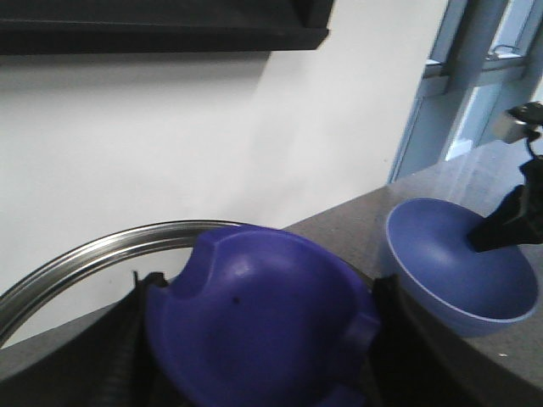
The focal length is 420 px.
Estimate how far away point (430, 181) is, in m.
0.916
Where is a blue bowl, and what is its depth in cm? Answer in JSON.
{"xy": [266, 322], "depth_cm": 11.2}
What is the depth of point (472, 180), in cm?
95.0
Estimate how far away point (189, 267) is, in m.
0.113
